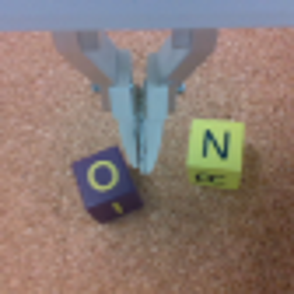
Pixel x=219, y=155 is 0.03 metres above the table.
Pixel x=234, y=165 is 0.03 metres above the table.
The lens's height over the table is 0.25 metres.
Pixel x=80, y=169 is 0.03 metres above the table.
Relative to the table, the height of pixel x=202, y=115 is 0.00 metres.
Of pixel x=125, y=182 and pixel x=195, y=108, pixel x=195, y=108 is lower.
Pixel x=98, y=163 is 0.03 metres above the table.
